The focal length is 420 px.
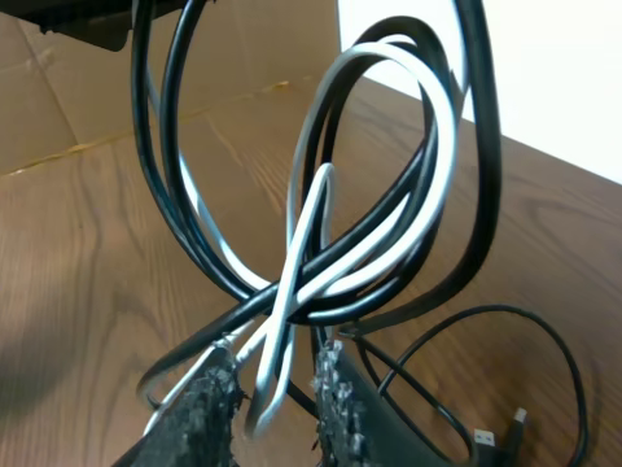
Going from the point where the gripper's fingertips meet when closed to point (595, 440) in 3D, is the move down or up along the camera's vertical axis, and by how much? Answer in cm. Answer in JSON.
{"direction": "down", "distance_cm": 10.4}

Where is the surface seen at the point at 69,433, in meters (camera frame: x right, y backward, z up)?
(-0.205, -0.336, -0.170)

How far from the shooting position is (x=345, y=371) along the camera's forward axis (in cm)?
8.0

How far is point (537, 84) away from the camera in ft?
1.848

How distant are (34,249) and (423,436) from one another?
54.3 cm

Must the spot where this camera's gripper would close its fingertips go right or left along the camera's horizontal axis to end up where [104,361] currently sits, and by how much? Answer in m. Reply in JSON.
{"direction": "left", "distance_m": 0.192}

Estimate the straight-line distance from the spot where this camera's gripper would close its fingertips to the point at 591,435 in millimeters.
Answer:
306

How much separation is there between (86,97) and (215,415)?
860 millimetres

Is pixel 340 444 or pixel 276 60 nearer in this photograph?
pixel 340 444

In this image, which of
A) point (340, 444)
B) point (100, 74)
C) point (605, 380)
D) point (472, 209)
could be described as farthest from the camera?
point (100, 74)

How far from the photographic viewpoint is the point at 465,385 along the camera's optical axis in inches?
13.38

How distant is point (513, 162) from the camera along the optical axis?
1.893ft

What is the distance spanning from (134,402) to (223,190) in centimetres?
33.8

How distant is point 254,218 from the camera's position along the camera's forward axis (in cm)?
54.9

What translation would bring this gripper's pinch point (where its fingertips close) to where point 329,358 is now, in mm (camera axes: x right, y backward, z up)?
(14, 6, 8)

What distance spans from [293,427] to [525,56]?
529 millimetres

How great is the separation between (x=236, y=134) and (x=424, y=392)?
0.574m

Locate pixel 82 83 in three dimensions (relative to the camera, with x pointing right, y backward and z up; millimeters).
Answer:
(-433, -750, 284)

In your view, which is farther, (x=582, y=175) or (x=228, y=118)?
(x=228, y=118)

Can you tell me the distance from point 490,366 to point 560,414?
5.3 cm

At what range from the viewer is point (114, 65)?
76.0cm

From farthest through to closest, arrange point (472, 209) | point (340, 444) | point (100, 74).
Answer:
1. point (100, 74)
2. point (472, 209)
3. point (340, 444)

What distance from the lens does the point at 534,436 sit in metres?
0.307

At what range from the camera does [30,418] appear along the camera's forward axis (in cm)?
35.0

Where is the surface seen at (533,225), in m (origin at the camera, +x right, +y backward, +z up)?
(0.237, -0.477, 0.009)

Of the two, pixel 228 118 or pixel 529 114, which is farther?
pixel 228 118

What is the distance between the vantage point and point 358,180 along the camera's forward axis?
0.592m
